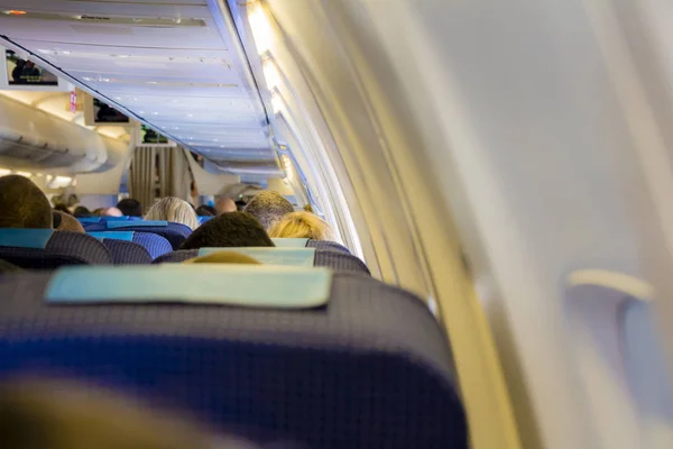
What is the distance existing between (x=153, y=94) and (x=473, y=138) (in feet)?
21.7

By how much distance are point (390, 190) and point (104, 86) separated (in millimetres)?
5111

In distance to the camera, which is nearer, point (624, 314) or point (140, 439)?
point (140, 439)

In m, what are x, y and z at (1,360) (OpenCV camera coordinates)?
(-0.45, 0.18, 1.09)

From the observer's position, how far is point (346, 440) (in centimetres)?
107

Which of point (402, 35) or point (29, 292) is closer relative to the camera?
point (29, 292)

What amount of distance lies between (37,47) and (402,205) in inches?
147

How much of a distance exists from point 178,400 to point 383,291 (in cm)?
33

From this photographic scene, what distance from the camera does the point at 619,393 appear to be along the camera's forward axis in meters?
1.39

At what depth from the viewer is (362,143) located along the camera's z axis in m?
3.34

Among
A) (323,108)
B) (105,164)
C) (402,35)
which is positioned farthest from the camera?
(105,164)

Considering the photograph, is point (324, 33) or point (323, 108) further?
point (323, 108)

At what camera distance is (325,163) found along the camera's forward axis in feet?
21.5

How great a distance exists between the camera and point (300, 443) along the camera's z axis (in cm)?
107

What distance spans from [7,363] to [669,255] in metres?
0.94

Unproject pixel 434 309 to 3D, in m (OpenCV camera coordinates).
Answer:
(0.32, 0.28, 2.67)

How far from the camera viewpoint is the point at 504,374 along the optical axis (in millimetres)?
1970

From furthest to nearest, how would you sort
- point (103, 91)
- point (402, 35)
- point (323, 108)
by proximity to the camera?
point (103, 91) > point (323, 108) > point (402, 35)

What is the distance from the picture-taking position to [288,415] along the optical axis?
1.06 metres

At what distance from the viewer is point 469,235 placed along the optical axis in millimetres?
2012

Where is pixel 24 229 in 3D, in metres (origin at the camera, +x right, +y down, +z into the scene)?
(-1.02, 0.02, 2.63)

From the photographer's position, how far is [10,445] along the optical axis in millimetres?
1004

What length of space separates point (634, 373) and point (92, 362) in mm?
862
